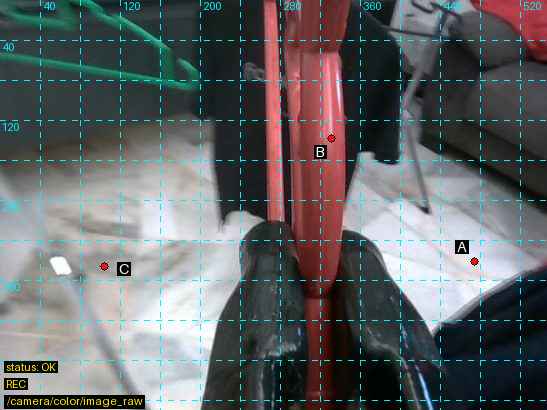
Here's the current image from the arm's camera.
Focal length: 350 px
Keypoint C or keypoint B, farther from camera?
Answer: keypoint C
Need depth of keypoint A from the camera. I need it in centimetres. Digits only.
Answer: 111.1
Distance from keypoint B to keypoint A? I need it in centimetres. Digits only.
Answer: 123.7
